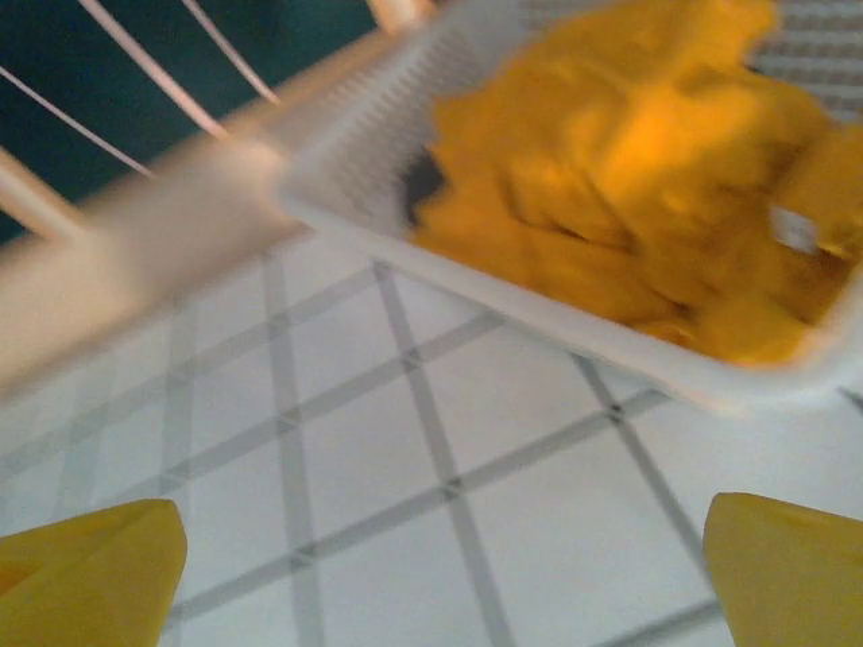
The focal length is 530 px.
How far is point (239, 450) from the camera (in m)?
0.378
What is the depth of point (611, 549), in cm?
25.1
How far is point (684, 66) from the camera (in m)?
0.240
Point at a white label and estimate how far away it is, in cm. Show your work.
Position in the image: (796, 229)
Opposite edges: (772, 220), (816, 240)
Span in pixels = sqrt((816 - 772)^2 + (240 - 220)^2) = 48 px
Real span ≈ 1.8 cm
Distance = focal length * real span / span in pixels = 530 * 1.8 / 48 = 19.9 cm
